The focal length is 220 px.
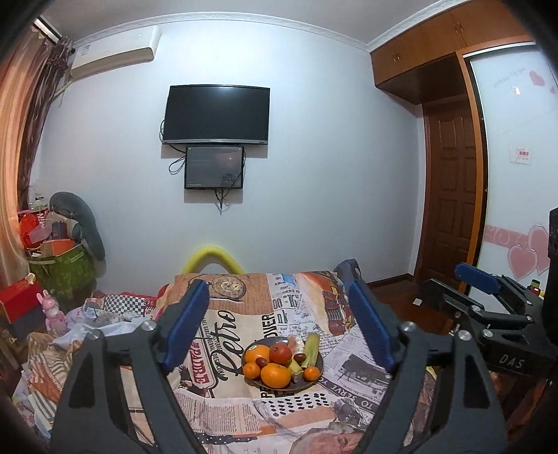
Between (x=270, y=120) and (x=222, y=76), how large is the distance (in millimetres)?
514

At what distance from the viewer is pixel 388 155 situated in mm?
1792

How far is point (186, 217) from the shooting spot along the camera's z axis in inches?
54.78

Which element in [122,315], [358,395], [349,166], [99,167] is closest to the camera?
[358,395]

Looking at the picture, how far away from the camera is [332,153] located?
162.4cm

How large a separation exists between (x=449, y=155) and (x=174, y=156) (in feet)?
7.918

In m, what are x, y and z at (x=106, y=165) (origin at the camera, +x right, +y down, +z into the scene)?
(-1.252, -0.434, 1.134)

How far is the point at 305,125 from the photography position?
1.520 meters

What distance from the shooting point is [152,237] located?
1.335m

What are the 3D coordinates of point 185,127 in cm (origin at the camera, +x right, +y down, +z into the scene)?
(-62.1, -63.9, 121.8)

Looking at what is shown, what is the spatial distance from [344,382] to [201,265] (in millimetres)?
1290

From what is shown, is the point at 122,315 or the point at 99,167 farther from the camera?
the point at 99,167

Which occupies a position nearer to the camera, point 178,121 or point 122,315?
point 122,315

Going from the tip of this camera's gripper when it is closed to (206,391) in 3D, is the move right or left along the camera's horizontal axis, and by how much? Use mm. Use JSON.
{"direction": "left", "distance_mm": 153}

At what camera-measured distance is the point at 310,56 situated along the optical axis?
1411mm

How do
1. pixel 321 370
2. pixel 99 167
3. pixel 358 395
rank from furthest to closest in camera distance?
pixel 99 167 > pixel 321 370 > pixel 358 395

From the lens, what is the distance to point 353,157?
5.515 feet

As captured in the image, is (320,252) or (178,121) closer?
(178,121)

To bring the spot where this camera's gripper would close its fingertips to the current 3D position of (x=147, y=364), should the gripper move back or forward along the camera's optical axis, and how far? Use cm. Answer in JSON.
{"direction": "back", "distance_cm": 7.6}

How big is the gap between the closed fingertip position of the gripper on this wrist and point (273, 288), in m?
0.694

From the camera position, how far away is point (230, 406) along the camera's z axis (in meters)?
0.300

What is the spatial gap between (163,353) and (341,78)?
6.787 ft

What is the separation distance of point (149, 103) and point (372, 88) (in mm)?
1948

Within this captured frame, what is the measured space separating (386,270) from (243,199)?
1635 mm

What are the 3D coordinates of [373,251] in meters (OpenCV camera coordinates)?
(0.906, 0.260, 1.926)

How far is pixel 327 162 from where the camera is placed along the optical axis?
5.319ft

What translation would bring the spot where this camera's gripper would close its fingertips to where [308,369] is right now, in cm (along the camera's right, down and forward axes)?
(6.3, 27.4, 25.0)
